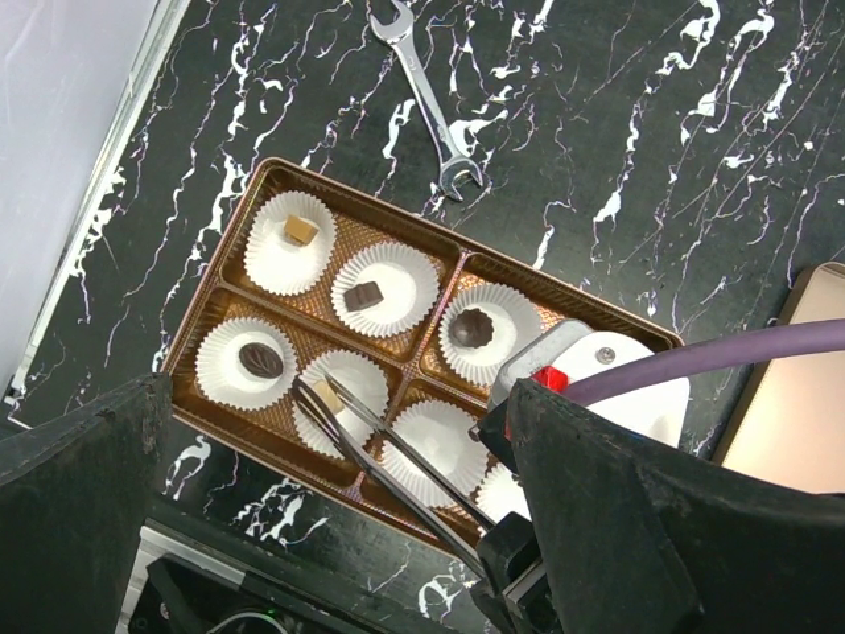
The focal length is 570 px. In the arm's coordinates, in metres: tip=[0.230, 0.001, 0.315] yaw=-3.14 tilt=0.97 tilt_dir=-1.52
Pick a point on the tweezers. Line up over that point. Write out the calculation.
Tweezers: pixel (308, 402)
Where the gripper would land: (366, 380)
Offset right in the picture ≈ -0.043 m
Offset up in the picture ≈ -0.016 m
Picture right, in the arm's axes = (cos(yaw), sin(yaw)) = (cos(-3.14), sin(-3.14)) = (-1.000, -0.002)
Picture up, in the arm's axes = (-sin(yaw), cos(yaw)) = (0.002, -1.000)
Move = offset right × picture right + offset up × picture up = -0.043 × (-1.000, -0.002) + (-0.016) × (0.002, -1.000) = (0.043, 0.016) m
New position = tip + move = (0.230, 0.001) + (0.043, 0.016) = (0.273, 0.017) m
Distance to move = √(0.043² + 0.016²) = 0.046 m
Lined up before moving (within 0.02 m)? 0.046 ≥ 0.02, so no
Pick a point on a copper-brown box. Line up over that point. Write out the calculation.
Copper-brown box: pixel (256, 432)
Where the gripper would land: (366, 380)
Offset right in the picture ≈ -0.081 m
Offset up in the picture ≈ -0.038 m
Picture right, in the arm's axes = (cos(yaw), sin(yaw)) = (cos(-3.14), sin(-3.14)) = (-1.000, -0.002)
Picture up, in the arm's axes = (-sin(yaw), cos(yaw)) = (0.002, -1.000)
Move = offset right × picture right + offset up × picture up = -0.081 × (-1.000, -0.002) + (-0.038) × (0.002, -1.000) = (0.081, 0.038) m
New position = tip + move = (0.230, 0.001) + (0.081, 0.038) = (0.311, 0.039) m
Distance to move = √(0.081² + 0.038²) = 0.089 m
Lined up before moving (within 0.02 m)? 0.089 ≥ 0.02, so no
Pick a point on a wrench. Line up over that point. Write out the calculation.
Wrench: pixel (456, 164)
Where the gripper would land: (366, 380)
Offset right in the picture ≈ 0.069 m
Offset up in the picture ≈ 0.168 m
Picture right, in the arm's axes = (cos(yaw), sin(yaw)) = (cos(-3.14), sin(-3.14)) = (-1.000, -0.002)
Picture up, in the arm's axes = (-sin(yaw), cos(yaw)) = (0.002, -1.000)
Move = offset right × picture right + offset up × picture up = 0.069 × (-1.000, -0.002) + 0.168 × (0.002, -1.000) = (-0.069, -0.168) m
New position = tip + move = (0.230, 0.001) + (-0.069, -0.168) = (0.161, -0.167) m
Distance to move = √((-0.069)² + (-0.168)²) = 0.182 m
Lined up before moving (within 0.02 m)? 0.182 ≥ 0.02, so no
